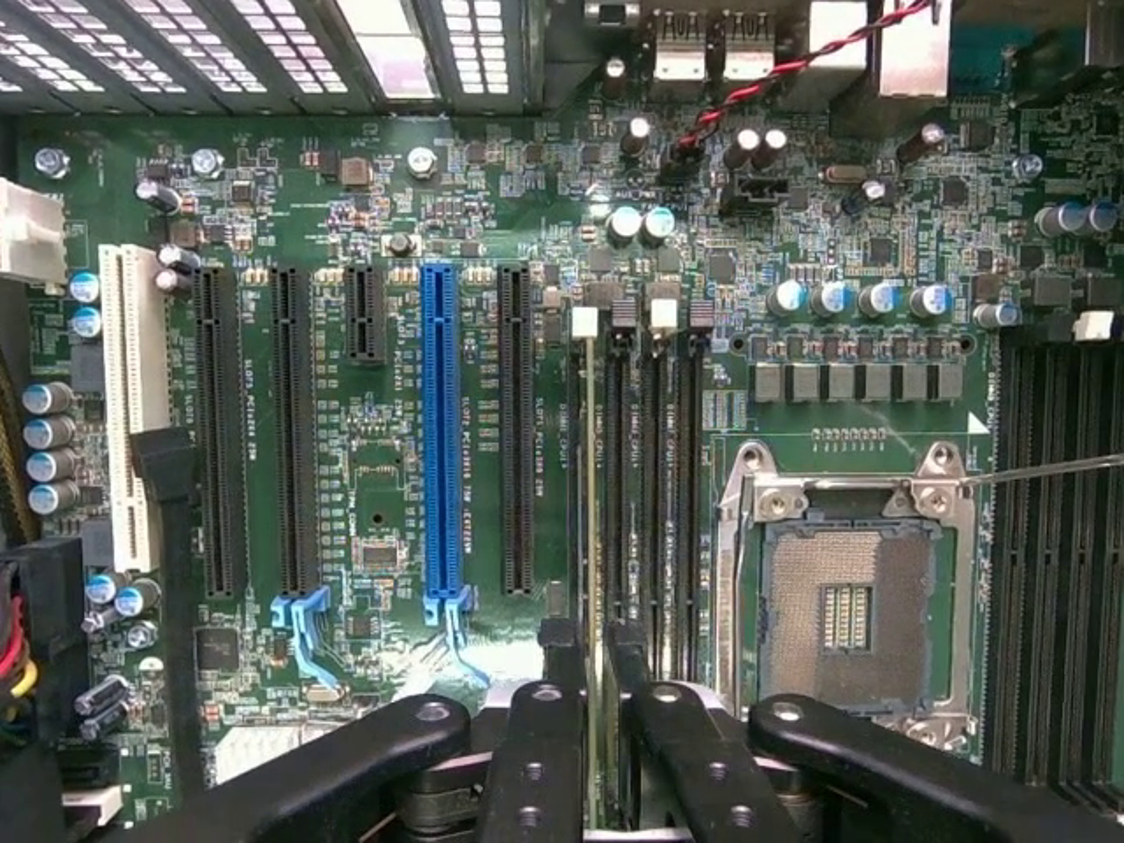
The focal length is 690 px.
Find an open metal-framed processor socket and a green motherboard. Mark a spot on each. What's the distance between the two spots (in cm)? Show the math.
Open metal-framed processor socket: pixel (852, 606), depth ≈ 20.0 cm
Green motherboard: pixel (387, 229), depth ≈ 19.1 cm
Offset across the image ≈ 17.0 cm
Depth offset = 20.0 − 19.1 = 0.9 cm
Total distance = √(offset across the image² + depth offset²) = √(17.0² + 0.9²) = 17.0 cm
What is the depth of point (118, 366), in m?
0.177
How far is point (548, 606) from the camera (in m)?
0.199
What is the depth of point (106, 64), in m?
0.158
